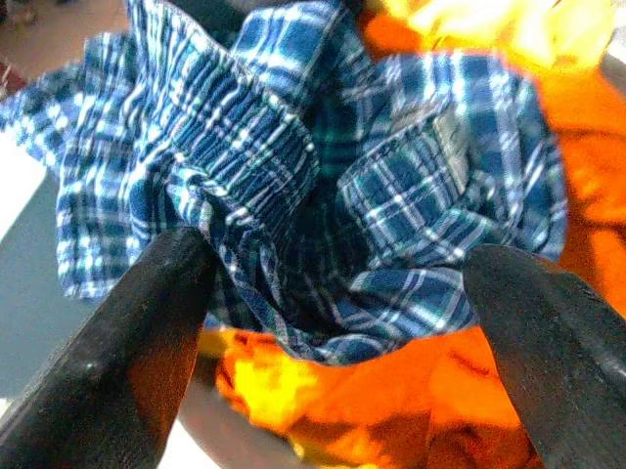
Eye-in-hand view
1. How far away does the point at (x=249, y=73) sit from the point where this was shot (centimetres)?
9.7 centimetres
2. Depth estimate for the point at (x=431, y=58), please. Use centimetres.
17.2 centimetres
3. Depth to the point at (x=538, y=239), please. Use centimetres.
14.7 centimetres
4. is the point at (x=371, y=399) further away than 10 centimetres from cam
yes
